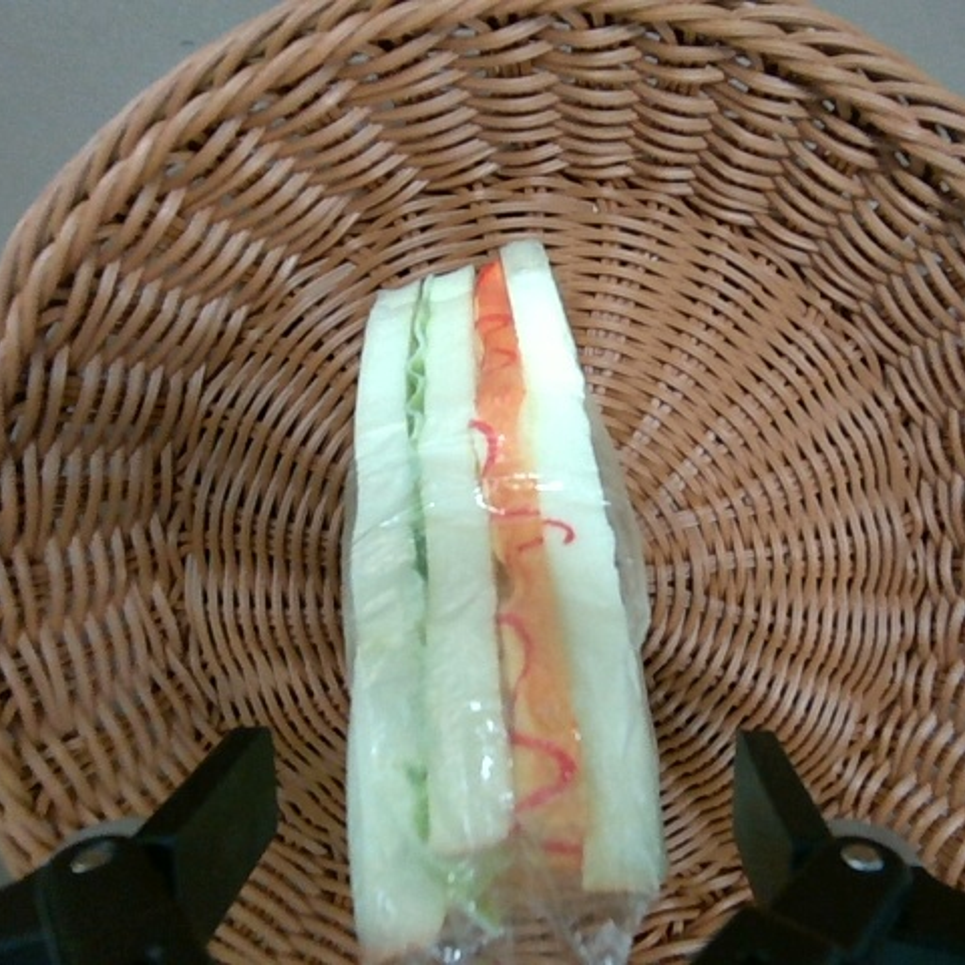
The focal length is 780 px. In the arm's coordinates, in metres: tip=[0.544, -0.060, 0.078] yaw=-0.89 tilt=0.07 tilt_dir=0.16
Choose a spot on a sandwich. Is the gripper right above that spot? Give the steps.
Sandwich: at (497, 664)
Where the gripper would land: (510, 742)
Gap right in the image ≈ 0.000 m
Gap up in the image ≈ 0.028 m
Image right, in the arm's axes = (cos(yaw), sin(yaw)) = (cos(-0.89), sin(-0.89)) = (0.629, -0.777)
Image up, in the arm's axes = (-sin(yaw), cos(yaw)) = (0.777, 0.629)
Move = gap right × image right + gap up × image up = 0.000 × (0.629, -0.777) + 0.028 × (0.777, 0.629) = (0.022, 0.018) m
Goal = tip + move = (0.544, -0.060) + (0.022, 0.018) = (0.566, -0.042) m
Length of the move = √(0.022² + 0.018²) = 0.028 m
Lined up (within 0.02 m)? 0.028 ≥ 0.02, so no
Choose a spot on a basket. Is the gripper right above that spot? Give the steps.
Basket: at (885, 461)
Where the gripper would land: (510, 742)
Gap right in the image ≈ 0.106 m
Gap up in the image ≈ 0.054 m
Image right, in the arm's axes = (cos(yaw), sin(yaw)) = (cos(-0.89), sin(-0.89)) = (0.629, -0.777)
Image up, in the arm's axes = (-sin(yaw), cos(yaw)) = (0.777, 0.629)
Move = gap right × image right + gap up × image up = 0.106 × (0.629, -0.777) + 0.054 × (0.777, 0.629) = (0.109, -0.048) m
Goal = tip + move = (0.544, -0.060) + (0.109, -0.048) = (0.653, -0.108) m
Length of the move = √(0.109² + (-0.048)²) = 0.119 m
Lined up (within 0.02 m)? 0.119 ≥ 0.02, so no
